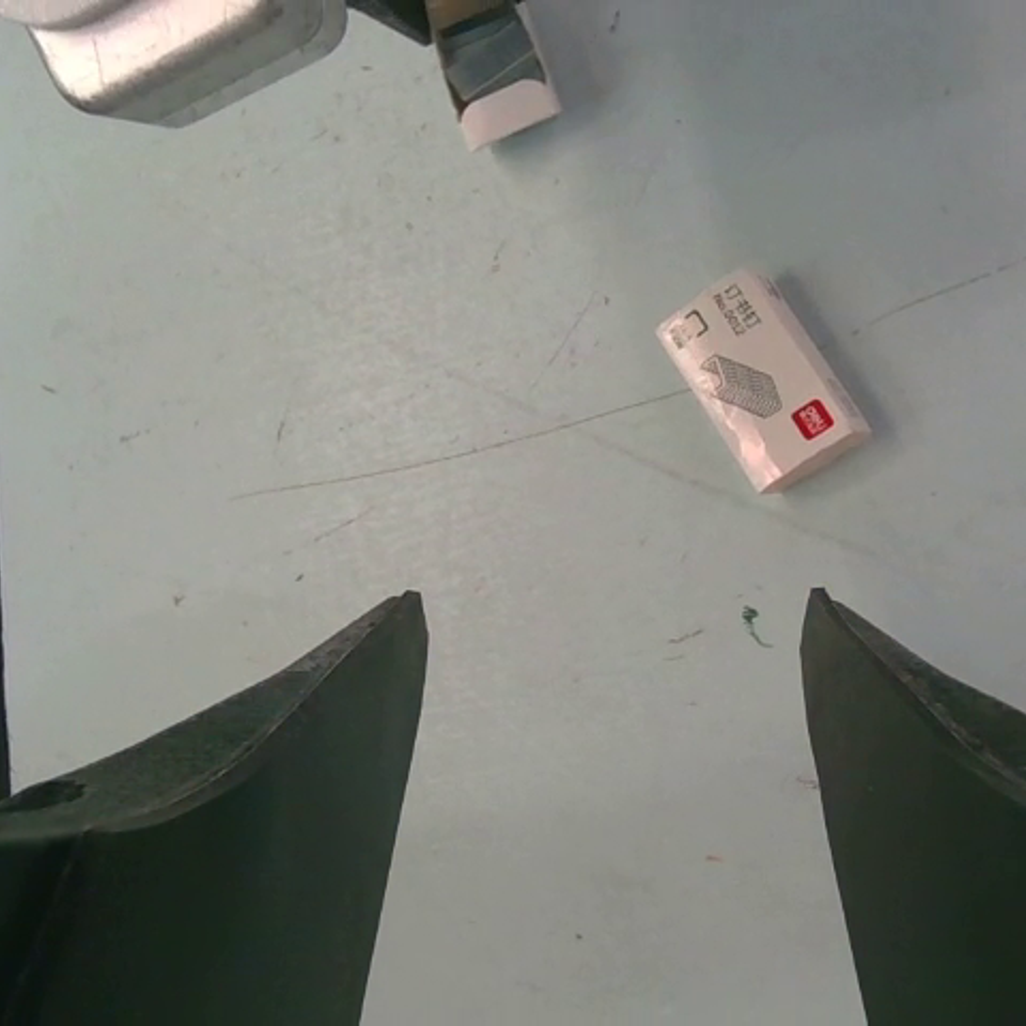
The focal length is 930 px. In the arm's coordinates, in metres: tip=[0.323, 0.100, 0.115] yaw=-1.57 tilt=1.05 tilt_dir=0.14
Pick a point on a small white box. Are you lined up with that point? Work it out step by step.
Small white box: at (759, 375)
Where the gripper would land, going straight down: (700, 627)
Gap right in the image ≈ 0.019 m
Gap up in the image ≈ 0.065 m
Image right, in the arm's axes = (cos(yaw), sin(yaw)) = (cos(-1.57), sin(-1.57)) = (0.001, -1.000)
Image up, in the arm's axes = (-sin(yaw), cos(yaw)) = (1.000, 0.001)
Move = gap right * image right + gap up * image up = 0.019 * (0.001, -1.000) + 0.065 * (1.000, 0.001) = (0.065, -0.019) m
New position = tip + move = (0.323, 0.100) + (0.065, -0.019) = (0.388, 0.081) m
Distance to move = sqrt(0.065^2 + (-0.019)^2) = 0.068 m
Lined up (within 0.02 m)? 0.068 >= 0.02, so no
